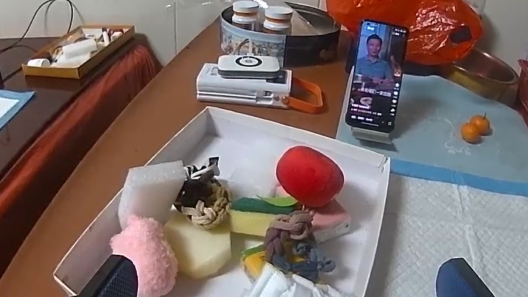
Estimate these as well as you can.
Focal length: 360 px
**Question:** To pick up the red plush ball @ column 305, row 172, how wide is it across? In mm, please.
**Answer:** Roughly 64 mm.

**Question:** I want to know how far the red plush ball @ column 305, row 172 is from the pale yellow sponge @ column 204, row 252. In mm, please.
**Answer:** Somewhere around 119 mm.

**Question:** At what distance from the camera does the red plush ball @ column 305, row 172 appear? In mm, please.
**Answer:** 335 mm from the camera.

